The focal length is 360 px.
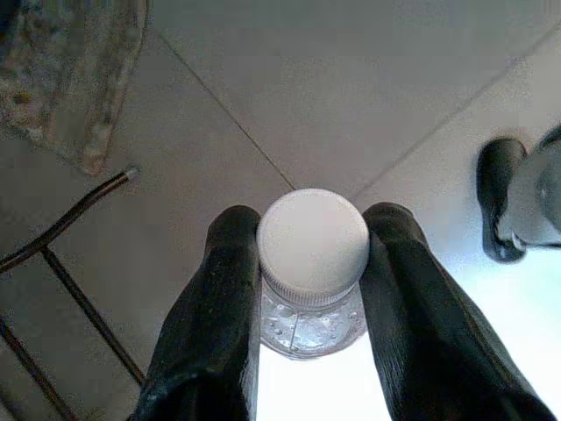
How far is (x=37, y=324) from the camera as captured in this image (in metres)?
0.91

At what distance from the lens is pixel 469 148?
1.843ft

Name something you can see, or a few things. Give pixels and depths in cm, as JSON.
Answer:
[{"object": "smooth matt white plastic cap", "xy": [312, 240], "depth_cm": 8.6}]

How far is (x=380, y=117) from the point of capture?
0.59 metres

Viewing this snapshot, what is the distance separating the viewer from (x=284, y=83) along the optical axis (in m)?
0.63

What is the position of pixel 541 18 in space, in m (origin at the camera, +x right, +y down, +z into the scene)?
(0.370, -0.276, 0.512)

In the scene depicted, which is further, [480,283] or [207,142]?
[207,142]

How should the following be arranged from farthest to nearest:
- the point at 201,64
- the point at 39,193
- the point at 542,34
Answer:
the point at 39,193 → the point at 201,64 → the point at 542,34

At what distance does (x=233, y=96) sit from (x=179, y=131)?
5.43 inches

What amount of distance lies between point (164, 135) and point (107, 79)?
167mm

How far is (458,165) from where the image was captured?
570 mm

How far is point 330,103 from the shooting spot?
61.2 centimetres

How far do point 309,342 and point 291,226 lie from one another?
0.05 metres

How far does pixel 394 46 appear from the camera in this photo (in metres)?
0.57

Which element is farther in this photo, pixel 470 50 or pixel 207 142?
pixel 207 142

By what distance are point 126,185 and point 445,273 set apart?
2.643 feet

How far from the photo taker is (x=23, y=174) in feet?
2.80

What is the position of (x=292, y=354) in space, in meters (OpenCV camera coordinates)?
(0.003, 0.050, 0.123)
